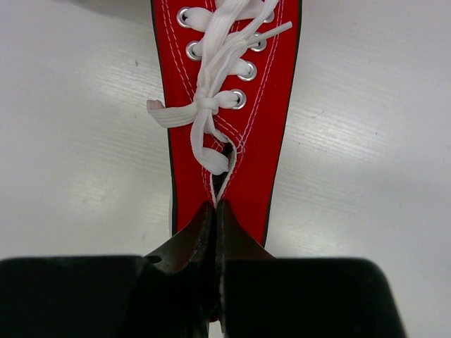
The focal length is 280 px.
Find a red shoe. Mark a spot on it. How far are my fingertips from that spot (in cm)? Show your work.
Where the fingertips would meet: at (217, 207), depth ~ 14.9 cm
Red shoe: at (227, 82), depth ~ 13.1 cm
Forward = object depth - fingertip depth = 13.1 - 14.9 = -1.8 cm
Right of the fingertips ~ 0.6 cm
Down from the fingertips ~ -6.1 cm
Straight-line distance = sqrt(forward**2 + right**2 + down**2) = sqrt((-1.8)**2 + 0.6**2 + (-6.1)**2) = 6.4 cm
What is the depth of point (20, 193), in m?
0.248
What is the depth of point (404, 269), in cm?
26.9
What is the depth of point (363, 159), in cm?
25.1
